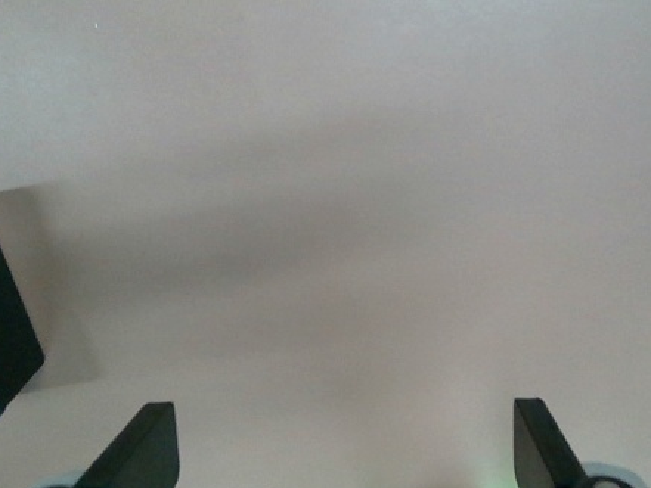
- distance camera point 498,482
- Approximately 748 millimeters.
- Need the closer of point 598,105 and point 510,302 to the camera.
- Point 598,105.
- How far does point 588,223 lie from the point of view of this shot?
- 619 millimeters, roughly.
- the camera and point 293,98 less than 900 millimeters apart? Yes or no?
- Yes
